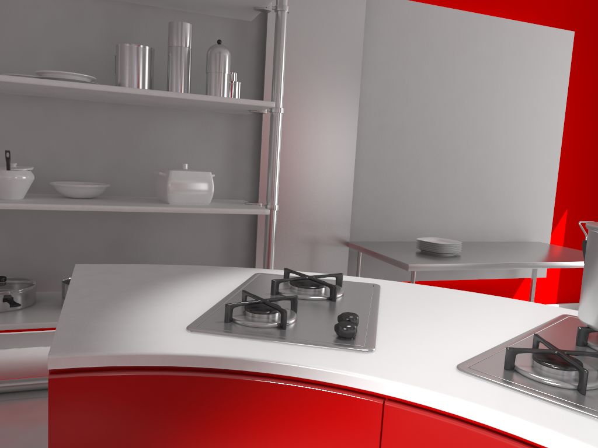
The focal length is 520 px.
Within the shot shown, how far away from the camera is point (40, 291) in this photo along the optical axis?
268 cm

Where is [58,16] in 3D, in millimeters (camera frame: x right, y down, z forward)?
(-1202, -1039, 2591)

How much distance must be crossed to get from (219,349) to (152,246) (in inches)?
88.8

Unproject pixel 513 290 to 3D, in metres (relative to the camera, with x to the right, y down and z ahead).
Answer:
(1.74, 0.54, 4.22)

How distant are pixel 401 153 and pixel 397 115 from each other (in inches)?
9.6

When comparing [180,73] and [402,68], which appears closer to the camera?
[180,73]

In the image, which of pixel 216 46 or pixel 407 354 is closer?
pixel 407 354

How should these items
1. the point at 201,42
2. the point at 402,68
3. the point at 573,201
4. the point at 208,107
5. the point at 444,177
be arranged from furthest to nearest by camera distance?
the point at 573,201 → the point at 444,177 → the point at 402,68 → the point at 201,42 → the point at 208,107

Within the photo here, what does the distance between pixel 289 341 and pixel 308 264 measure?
2.37 m

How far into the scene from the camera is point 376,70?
10.6 ft

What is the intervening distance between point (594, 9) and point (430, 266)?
296 centimetres

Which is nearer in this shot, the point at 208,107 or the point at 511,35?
the point at 208,107

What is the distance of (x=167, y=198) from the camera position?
2459 millimetres

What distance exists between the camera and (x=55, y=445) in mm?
713

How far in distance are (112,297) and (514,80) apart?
339cm

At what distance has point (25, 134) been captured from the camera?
261 cm

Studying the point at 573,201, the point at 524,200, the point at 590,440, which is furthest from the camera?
the point at 573,201

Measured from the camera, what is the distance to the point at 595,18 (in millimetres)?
4140

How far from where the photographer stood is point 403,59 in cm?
328

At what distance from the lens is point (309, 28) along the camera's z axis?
297cm

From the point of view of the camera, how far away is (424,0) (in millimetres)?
3603

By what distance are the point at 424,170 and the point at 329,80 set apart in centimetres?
90

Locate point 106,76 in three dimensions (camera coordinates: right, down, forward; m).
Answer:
(-1.00, -0.77, 2.70)
